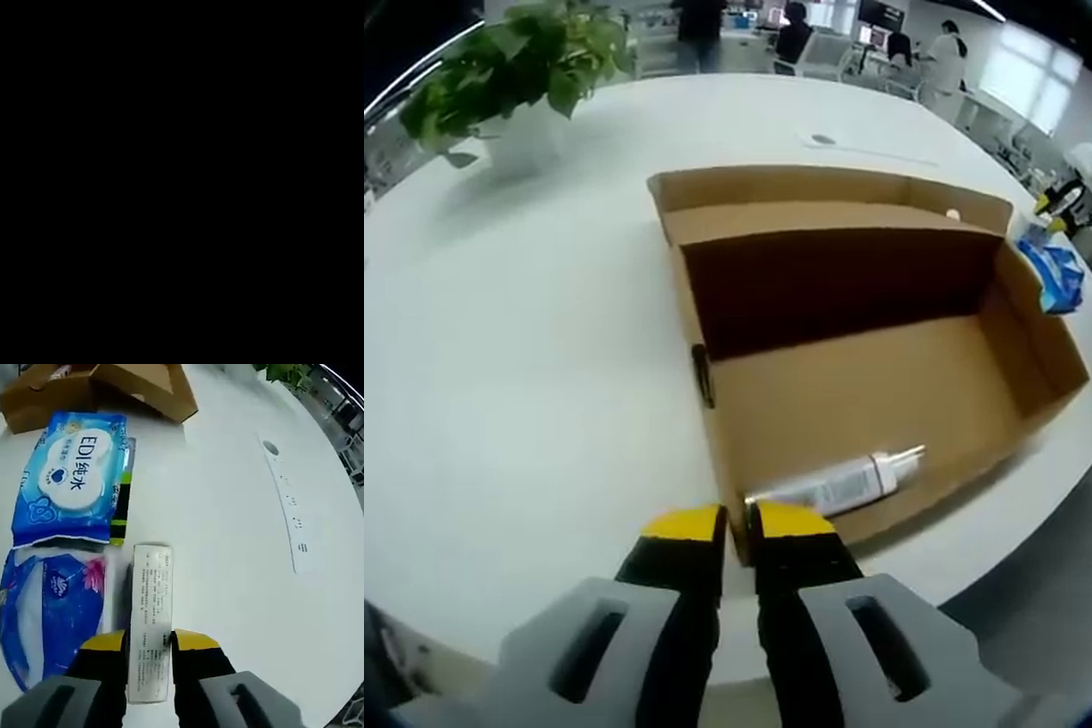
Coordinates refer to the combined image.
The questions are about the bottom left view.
- Straight-line distance, the white power strip located at <289, 508> to the spot at pixel <107, 467>?
- 11 inches.
- What is the distance between the camera and the white power strip located at <289, 508>?
- 11 inches.
- Range to the table located at <237, 536>?
- 9 inches.
- Nearer to camera: the blue wet wipes pack located at <73, 477>, or the narrow white printed carton located at <149, 606>?
- The narrow white printed carton.
- need distance the blue wet wipes pack located at <73, 477> to the pink flower located at <95, 575>
- 4 inches.
- how far away is the pink flower located at <95, 575> from the camera in this shot
- 5 inches.
- Compute the depth of the spot at pixel <108, 531> in camera coordinates.
- 6 inches.
